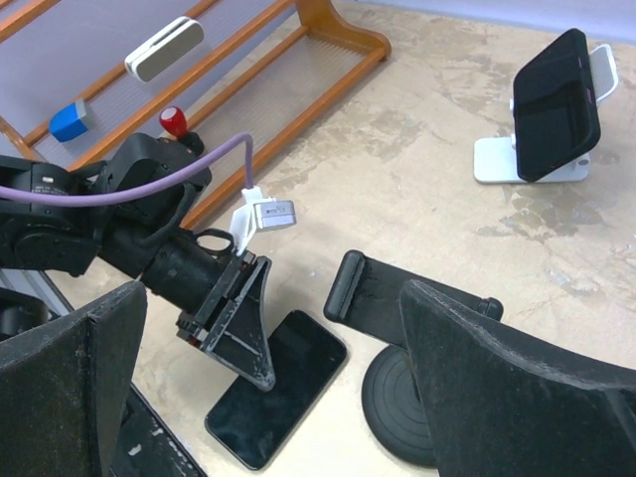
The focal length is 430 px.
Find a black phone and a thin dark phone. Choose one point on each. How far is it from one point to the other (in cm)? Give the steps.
Black phone: pixel (555, 111), depth: about 39.4 cm
Thin dark phone: pixel (252, 417), depth: about 42.0 cm
Offset in the image plane: about 40.4 cm
Depth offset = 42.0 - 39.4 = 2.6 cm
Straight-line distance = sqrt(offset in the image plane^2 + depth offset^2) = sqrt(40.4^2 + 2.6^2) = 40.5 cm
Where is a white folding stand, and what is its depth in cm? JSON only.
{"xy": [496, 159], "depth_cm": 49.1}
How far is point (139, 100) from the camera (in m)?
0.56
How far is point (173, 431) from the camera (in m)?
0.45
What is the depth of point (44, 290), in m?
0.61
